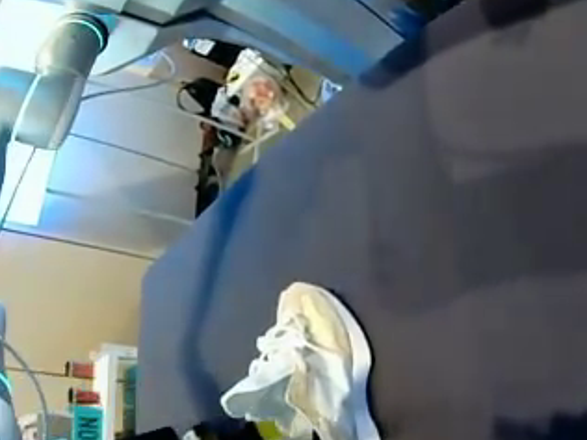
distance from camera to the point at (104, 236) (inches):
89.9
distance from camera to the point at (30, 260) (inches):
75.8
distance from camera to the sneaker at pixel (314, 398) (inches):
14.6
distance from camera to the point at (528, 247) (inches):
13.0
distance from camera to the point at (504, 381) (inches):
11.9
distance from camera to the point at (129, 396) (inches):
68.6
